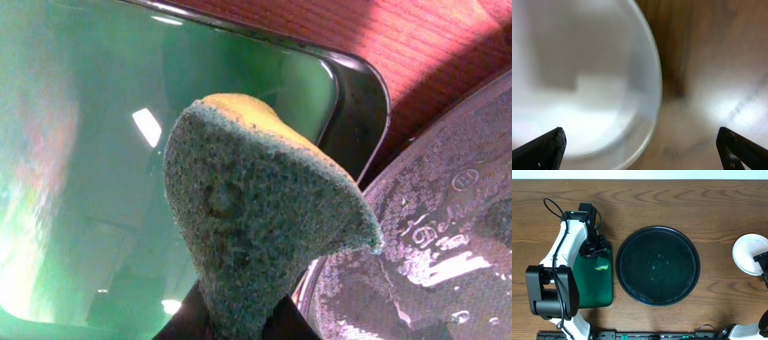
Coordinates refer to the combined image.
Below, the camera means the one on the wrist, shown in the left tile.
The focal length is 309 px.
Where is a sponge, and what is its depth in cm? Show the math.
Pixel: (254, 207)
Edges: (180, 116), (298, 275)
Size in pixels = sqrt((298 - 180)**2 + (275 - 116)**2) = 198 px
Physical size ~ 4.7 cm
Depth = focal length * physical size / size in pixels = 309 * 4.7 / 198 = 7.3 cm
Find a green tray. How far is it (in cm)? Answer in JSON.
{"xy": [45, 142], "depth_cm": 14.6}
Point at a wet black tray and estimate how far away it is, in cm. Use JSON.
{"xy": [463, 217], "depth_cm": 18.6}
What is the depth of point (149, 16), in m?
0.120
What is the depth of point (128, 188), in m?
0.163
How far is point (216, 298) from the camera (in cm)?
7.1
